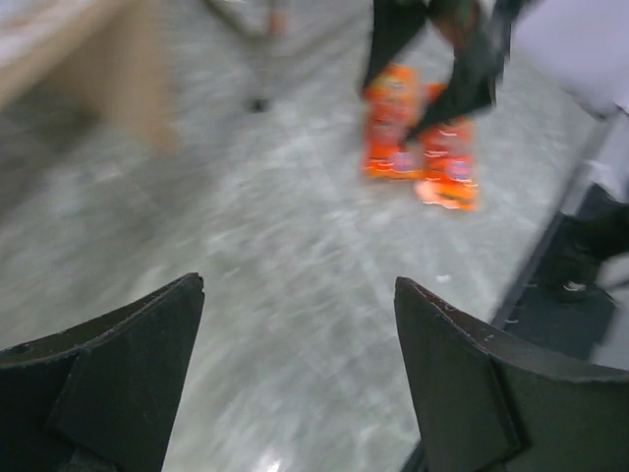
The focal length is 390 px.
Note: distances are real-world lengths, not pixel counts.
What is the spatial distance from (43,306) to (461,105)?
0.387 meters

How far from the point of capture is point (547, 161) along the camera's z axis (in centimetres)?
55.8

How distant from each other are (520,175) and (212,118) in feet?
1.376

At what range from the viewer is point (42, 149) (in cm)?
37.8

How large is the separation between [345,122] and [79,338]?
444 mm

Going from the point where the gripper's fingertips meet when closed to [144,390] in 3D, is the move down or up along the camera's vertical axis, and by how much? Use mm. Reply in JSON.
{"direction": "down", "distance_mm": 22}

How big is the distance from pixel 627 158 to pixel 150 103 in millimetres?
695

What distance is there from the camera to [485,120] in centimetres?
55.0

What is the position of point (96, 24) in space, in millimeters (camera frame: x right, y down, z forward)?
(-120, -118, 210)

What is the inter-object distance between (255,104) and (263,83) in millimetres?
38

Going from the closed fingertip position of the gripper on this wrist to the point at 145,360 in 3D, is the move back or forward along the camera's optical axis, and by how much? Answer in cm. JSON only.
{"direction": "back", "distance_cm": 4.9}

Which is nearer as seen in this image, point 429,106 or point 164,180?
point 429,106

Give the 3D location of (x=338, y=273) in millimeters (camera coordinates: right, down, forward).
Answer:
(28, 38, 419)

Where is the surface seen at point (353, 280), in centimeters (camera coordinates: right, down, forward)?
(4.4, 4.6, 42.1)

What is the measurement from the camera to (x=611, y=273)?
50.8cm

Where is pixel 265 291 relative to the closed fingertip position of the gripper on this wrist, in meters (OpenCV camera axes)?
(-0.042, 0.036, 0.243)

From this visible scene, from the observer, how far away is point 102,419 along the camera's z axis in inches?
3.17

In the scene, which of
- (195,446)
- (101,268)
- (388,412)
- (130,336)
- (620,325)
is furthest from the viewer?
(620,325)

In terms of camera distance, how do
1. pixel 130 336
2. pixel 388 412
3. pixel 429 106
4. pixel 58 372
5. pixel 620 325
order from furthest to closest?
pixel 620 325 > pixel 388 412 > pixel 429 106 > pixel 130 336 > pixel 58 372

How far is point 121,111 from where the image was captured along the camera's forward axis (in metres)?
0.370

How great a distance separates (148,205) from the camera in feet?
1.275

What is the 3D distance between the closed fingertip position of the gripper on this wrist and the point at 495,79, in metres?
0.193

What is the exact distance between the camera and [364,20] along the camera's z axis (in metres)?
0.550

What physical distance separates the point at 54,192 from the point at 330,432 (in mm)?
353

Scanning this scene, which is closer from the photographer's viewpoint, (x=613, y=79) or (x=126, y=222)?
(x=126, y=222)

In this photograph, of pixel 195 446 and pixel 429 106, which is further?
pixel 195 446

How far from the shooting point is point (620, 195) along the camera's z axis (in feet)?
1.877
